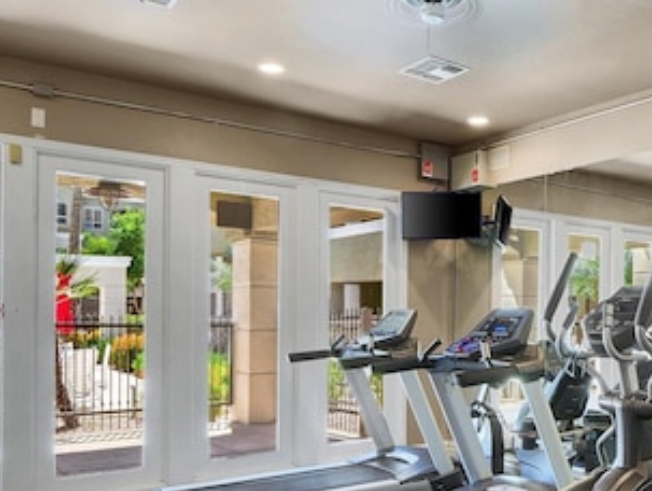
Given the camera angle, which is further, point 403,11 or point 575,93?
point 575,93

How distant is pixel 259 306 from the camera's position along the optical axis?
5.63m

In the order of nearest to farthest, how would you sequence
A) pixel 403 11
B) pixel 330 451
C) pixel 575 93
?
pixel 403 11, pixel 575 93, pixel 330 451

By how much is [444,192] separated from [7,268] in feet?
10.6

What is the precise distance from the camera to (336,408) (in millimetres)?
5803

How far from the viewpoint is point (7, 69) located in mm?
4555

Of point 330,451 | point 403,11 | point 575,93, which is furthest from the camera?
point 330,451

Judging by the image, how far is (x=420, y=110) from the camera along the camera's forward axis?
5244 millimetres

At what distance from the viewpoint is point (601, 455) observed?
12.8 ft

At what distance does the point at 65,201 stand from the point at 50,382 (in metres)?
1.18

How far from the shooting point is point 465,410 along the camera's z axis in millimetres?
3858

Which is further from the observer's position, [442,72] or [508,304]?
[508,304]

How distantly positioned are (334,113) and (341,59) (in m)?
1.14

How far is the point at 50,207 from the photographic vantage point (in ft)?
15.2

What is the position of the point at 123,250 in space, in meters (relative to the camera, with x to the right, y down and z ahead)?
(-1.47, 0.07, 5.45)

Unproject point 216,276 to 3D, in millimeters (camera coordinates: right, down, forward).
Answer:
(-772, 247, 5215)

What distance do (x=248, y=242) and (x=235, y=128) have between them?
0.90m

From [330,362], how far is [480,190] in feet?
6.40

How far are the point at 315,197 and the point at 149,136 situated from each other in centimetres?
129

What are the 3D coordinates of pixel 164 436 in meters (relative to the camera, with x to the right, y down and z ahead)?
(-1.08, 1.31, 4.80)

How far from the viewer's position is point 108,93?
15.8 feet

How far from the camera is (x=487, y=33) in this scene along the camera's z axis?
377cm
